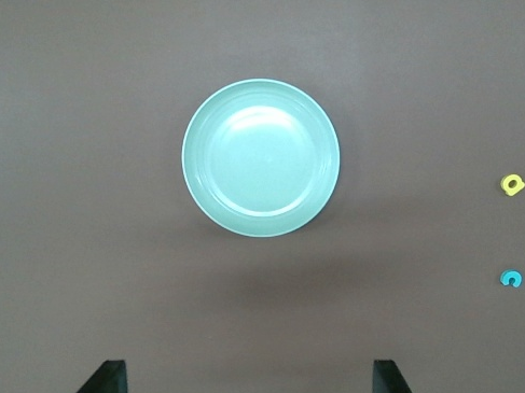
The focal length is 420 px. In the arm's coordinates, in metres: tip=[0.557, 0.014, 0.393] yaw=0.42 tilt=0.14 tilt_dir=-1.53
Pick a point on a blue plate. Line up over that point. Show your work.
Blue plate: pixel (260, 144)
Spot straight below the gripper: (284, 193)
Offset right in the image ≈ -0.031 m
Offset up in the image ≈ 0.063 m
Image right, in the arm's axes = (cos(yaw), sin(yaw)) = (cos(0.42), sin(0.42)) = (0.913, 0.408)
Image up, in the arm's axes = (-sin(yaw), cos(yaw)) = (-0.408, 0.913)
Move = offset right * image right + offset up * image up = -0.031 * (0.913, 0.408) + 0.063 * (-0.408, 0.913) = (-0.054, 0.045) m
New position = tip + move = (0.557, 0.014) + (-0.054, 0.045) = (0.503, 0.059) m
Distance to move = sqrt((-0.054)^2 + 0.045^2) = 0.070 m
Lined up before moving (within 0.02 m)? 0.070 >= 0.02, so no
